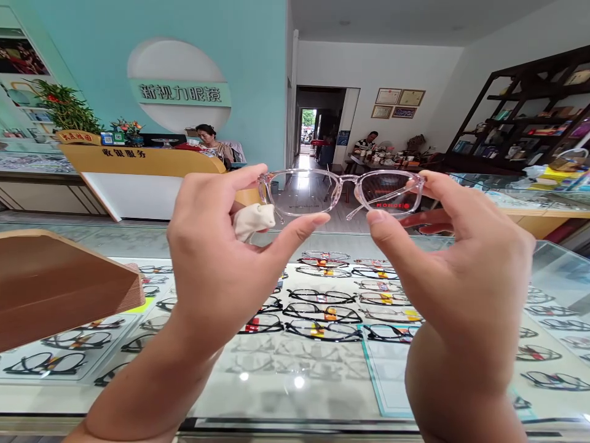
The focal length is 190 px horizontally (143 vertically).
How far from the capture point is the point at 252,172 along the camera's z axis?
0.137m

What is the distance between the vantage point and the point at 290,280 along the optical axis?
28.22 inches

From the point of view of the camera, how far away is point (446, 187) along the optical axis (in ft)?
0.456

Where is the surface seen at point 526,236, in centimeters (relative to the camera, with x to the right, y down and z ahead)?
(13.5, 1.2, 10.8)

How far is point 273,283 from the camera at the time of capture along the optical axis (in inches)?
5.21

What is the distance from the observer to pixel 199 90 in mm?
2480

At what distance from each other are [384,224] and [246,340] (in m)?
0.610

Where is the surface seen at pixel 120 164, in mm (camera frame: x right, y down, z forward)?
(-1578, -687, 1769)

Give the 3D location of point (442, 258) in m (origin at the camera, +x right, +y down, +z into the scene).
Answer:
(0.093, 0.031, 0.119)

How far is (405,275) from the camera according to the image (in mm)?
122

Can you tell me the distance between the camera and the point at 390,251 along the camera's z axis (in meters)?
0.125

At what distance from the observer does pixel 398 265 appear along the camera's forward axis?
0.123 meters

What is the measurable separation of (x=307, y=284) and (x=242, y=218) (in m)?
0.665

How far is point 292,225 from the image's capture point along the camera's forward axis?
139mm
